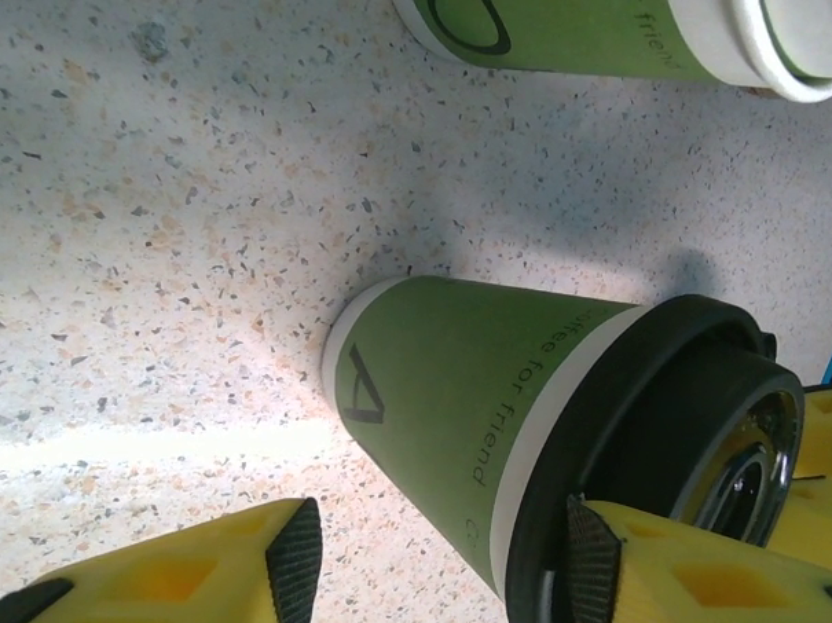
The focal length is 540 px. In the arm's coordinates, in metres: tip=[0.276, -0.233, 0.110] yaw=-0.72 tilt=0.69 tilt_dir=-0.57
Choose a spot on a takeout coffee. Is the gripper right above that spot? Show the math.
Takeout coffee: pixel (465, 399)
Going straight down, the gripper lands at: (242, 349)
Error right in the image ≈ 0.024 m
Error up in the image ≈ 0.008 m (measured parallel to the ground, though from here the point appears below the landing spot)
Image right, in the arm's axes = (cos(yaw), sin(yaw)) = (cos(-0.72), sin(-0.72)) = (0.752, -0.659)
Image up, in the arm's axes = (-sin(yaw), cos(yaw)) = (0.659, 0.752)
Move = error right · image right + error up · image up = 0.024 · (0.752, -0.659) + 0.008 · (0.659, 0.752) = (0.023, -0.010) m
Goal = tip + move = (0.276, -0.233) + (0.023, -0.010) = (0.299, -0.243) m
Distance to move = √(0.023² + (-0.010)²) = 0.025 m
Lined up (within 0.02 m)? 0.025 ≥ 0.02, so no
